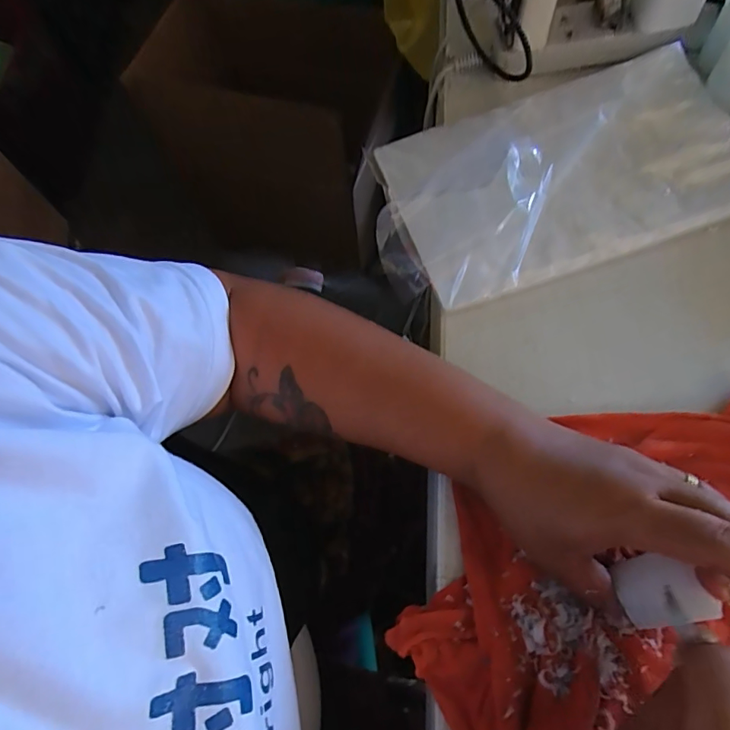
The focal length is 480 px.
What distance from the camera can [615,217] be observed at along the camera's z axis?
0.358 meters

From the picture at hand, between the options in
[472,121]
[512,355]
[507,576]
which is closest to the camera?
[507,576]

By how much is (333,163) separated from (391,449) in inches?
33.60

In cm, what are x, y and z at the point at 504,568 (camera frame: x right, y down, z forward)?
(8.1, 11.8, 26.1)

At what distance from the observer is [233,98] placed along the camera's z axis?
0.918 meters

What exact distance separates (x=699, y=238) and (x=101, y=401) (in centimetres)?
40.1

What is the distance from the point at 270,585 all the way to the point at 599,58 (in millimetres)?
474

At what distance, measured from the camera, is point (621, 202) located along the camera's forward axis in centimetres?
36.1

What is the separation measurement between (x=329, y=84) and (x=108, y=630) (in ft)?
3.865

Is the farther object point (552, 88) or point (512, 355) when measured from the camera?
point (552, 88)

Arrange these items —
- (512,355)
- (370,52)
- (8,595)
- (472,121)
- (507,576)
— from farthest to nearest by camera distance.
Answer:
(370,52) > (472,121) > (512,355) > (507,576) > (8,595)

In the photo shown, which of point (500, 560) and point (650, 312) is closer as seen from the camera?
point (500, 560)

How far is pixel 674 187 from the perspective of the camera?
0.367 meters

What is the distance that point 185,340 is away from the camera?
26.2 centimetres

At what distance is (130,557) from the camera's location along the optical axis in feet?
0.597

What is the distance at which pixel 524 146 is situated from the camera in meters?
0.372

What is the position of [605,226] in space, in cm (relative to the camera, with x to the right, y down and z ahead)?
(17.3, -9.6, 35.6)

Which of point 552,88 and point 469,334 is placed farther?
point 552,88

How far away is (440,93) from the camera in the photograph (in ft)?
1.493

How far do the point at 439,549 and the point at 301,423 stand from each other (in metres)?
0.115

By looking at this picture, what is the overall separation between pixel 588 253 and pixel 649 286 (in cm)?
4.8

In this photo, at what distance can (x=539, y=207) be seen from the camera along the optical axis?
0.353 meters

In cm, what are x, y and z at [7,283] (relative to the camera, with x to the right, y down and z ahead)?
(-14.2, -3.1, 19.6)
